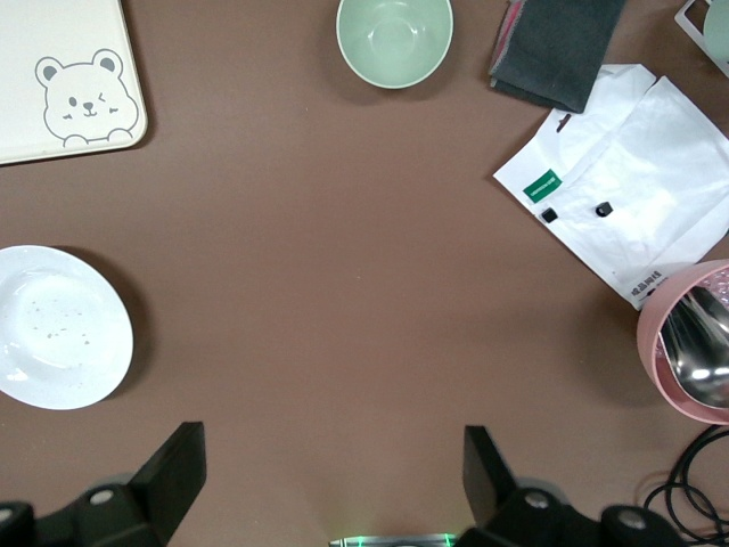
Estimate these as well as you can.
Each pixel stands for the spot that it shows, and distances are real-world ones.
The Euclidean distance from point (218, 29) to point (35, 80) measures 23 cm.
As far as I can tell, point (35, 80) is 52 cm from the camera.
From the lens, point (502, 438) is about 63 cm away.
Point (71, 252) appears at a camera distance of 57 cm.
